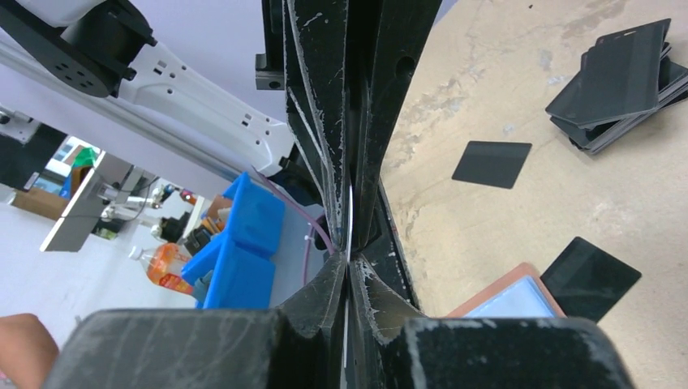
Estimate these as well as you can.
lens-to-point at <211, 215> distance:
75.1 cm.
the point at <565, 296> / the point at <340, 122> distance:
24.4 cm.
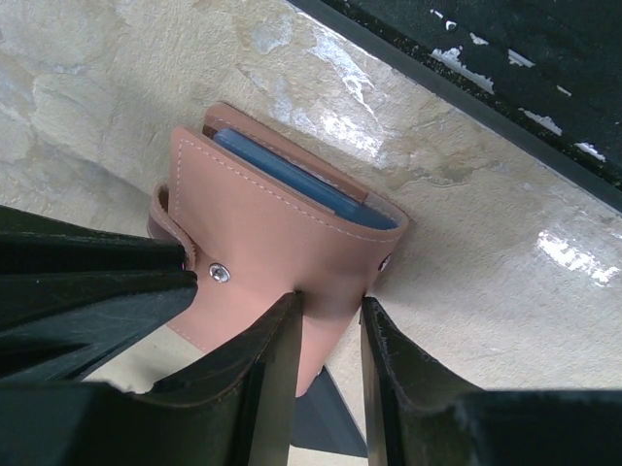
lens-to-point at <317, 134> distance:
12.9 cm.
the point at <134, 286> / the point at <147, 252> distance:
1.9 cm.
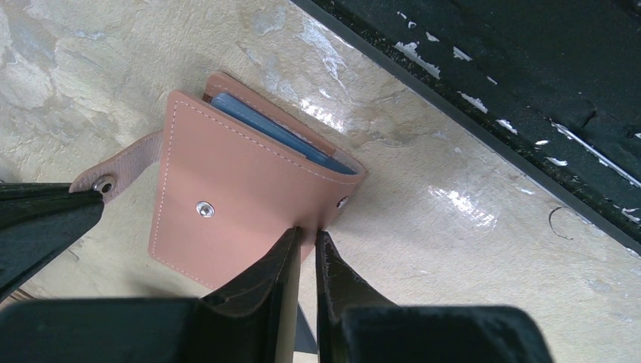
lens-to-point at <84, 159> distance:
18.7 cm.
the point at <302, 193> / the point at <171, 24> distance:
8.4 cm.
